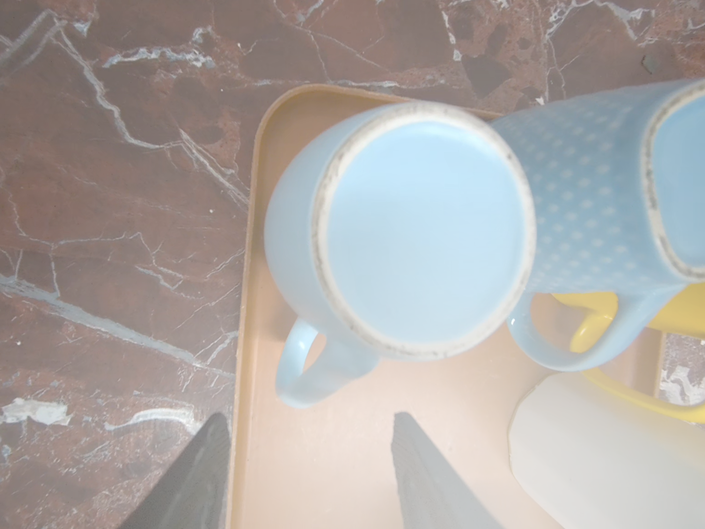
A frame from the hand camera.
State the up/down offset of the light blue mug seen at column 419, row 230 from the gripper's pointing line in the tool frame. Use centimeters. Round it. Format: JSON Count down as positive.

{"down_cm": -6}

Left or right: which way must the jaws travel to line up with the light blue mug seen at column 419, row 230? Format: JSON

{"result": "right"}

